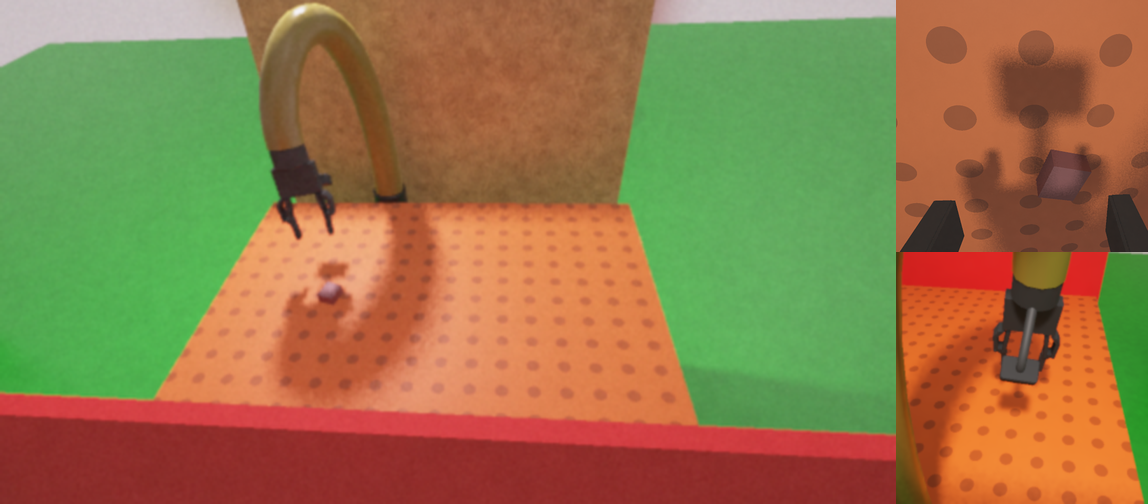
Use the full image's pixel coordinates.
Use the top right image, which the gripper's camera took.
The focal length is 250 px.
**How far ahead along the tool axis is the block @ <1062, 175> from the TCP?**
97 millimetres forward.

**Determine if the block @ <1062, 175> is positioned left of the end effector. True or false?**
False

